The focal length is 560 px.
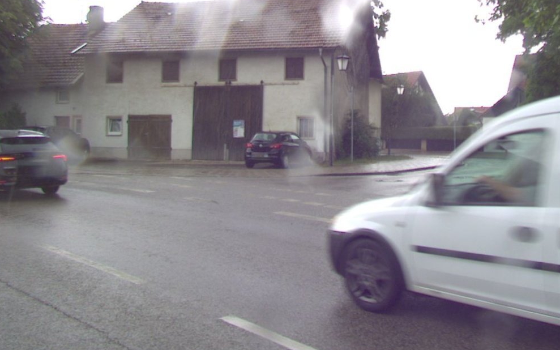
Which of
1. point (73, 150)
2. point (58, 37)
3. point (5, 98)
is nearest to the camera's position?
point (73, 150)

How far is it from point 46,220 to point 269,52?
56.4 ft

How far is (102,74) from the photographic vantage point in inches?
1173

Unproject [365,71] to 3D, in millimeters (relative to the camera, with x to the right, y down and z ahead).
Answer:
(5189, -6137, 33601)

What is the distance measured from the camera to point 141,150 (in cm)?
2943

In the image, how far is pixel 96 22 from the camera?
34807 mm

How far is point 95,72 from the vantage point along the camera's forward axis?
2988cm

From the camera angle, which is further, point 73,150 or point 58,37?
point 58,37

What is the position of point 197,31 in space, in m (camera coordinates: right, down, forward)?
(-4.27, -7.26, 29.53)

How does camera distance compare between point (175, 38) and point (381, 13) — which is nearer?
point (175, 38)

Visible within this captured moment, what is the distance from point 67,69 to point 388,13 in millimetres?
21358

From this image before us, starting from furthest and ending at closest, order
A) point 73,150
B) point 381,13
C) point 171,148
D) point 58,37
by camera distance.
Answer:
point 381,13
point 58,37
point 171,148
point 73,150

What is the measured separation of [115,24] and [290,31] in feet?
36.3

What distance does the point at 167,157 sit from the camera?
28842 mm

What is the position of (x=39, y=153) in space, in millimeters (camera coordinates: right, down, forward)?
(-4709, -453, 11783)

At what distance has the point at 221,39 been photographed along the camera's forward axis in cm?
2810

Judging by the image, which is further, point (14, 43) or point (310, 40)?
point (14, 43)

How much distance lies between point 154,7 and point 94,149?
9752 millimetres

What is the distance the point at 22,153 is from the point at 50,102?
68.2 ft

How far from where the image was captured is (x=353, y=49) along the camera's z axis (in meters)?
30.1

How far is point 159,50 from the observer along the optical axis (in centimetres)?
2802

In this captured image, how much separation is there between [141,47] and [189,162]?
20.1ft

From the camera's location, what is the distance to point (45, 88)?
2982cm
